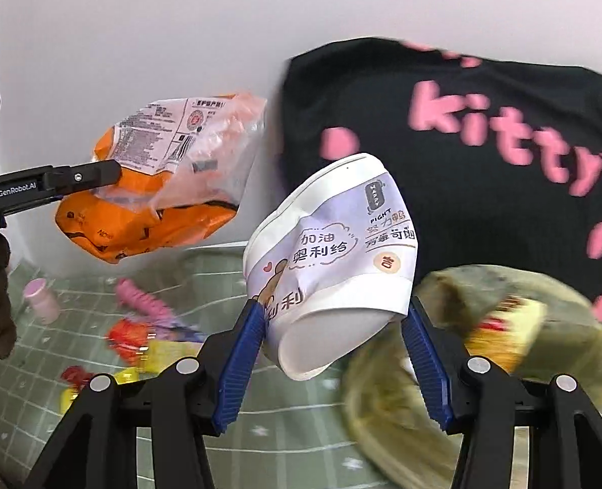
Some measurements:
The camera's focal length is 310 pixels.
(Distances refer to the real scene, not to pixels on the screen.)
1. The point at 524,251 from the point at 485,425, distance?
0.324 m
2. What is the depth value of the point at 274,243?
0.142 m
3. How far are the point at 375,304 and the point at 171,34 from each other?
0.390 m
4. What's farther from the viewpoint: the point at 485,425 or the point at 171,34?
The point at 171,34
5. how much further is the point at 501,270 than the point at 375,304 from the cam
0.170 m
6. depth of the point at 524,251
0.292 m
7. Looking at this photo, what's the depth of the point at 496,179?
0.281 m
